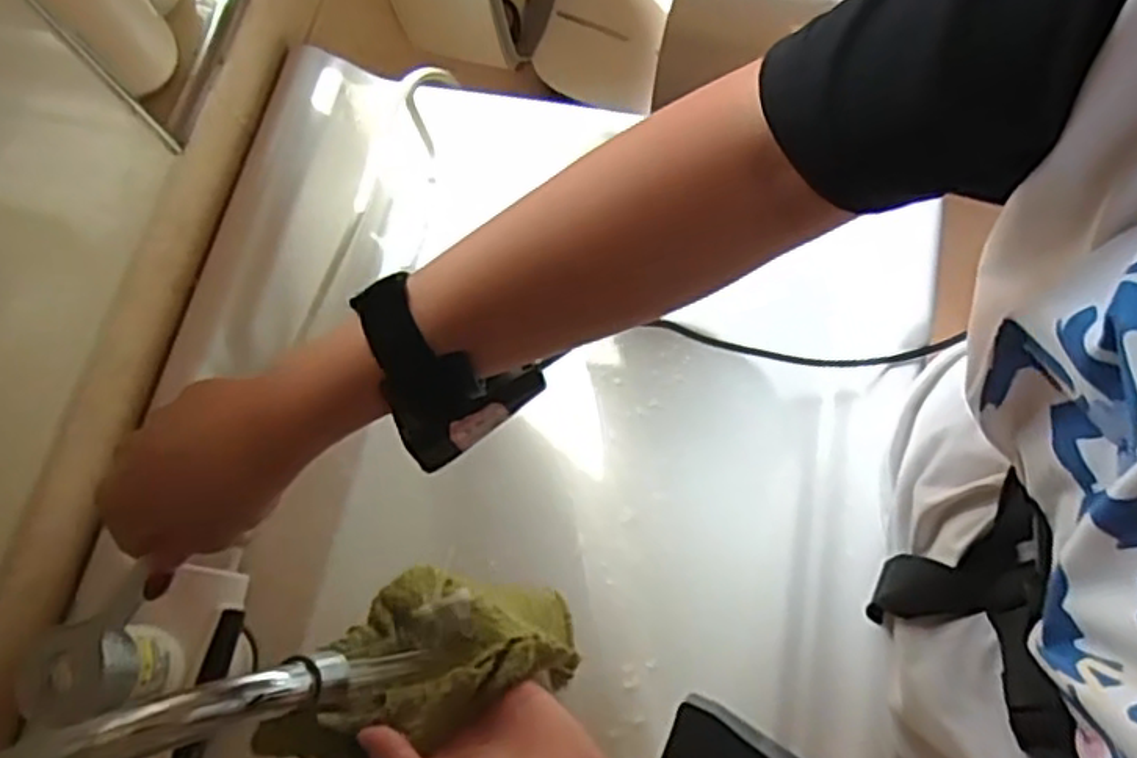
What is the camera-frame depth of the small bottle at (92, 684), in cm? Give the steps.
Edge pixels: (20, 700), (182, 650)
Actual size across the view ~ 8.1 cm
Size in pixels = sqrt((182 - 20)**2 + (700 - 650)**2) = 170 px
Focal length ~ 870 px
Depth = focal length * actual size / size in pixels = 870 * 8.1 / 170 = 41.5 cm
